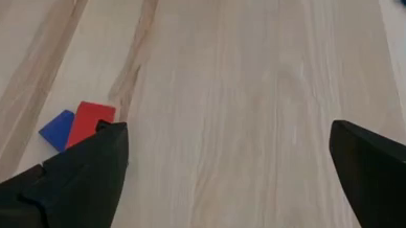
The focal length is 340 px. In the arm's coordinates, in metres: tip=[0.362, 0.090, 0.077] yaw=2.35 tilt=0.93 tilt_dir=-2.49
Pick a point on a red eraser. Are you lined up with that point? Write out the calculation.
Red eraser: pixel (92, 121)
Going straight down, the gripper lands at: (190, 196)
Offset right in the picture ≈ -0.055 m
Offset up in the picture ≈ 0.032 m
Picture right, in the arm's axes = (cos(yaw), sin(yaw)) = (cos(2.35), sin(2.35)) = (-0.703, 0.711)
Picture up, in the arm's axes = (-sin(yaw), cos(yaw)) = (-0.711, -0.703)
Move = offset right × picture right + offset up × picture up = -0.055 × (-0.703, 0.711) + 0.032 × (-0.711, -0.703) = (0.016, -0.062) m
Target = tip + move = (0.362, 0.090) + (0.016, -0.062) = (0.378, 0.028) m
Distance to move = √(0.016² + (-0.062)²) = 0.064 m
Lined up (within 0.02 m)? 0.064 ≥ 0.02, so no
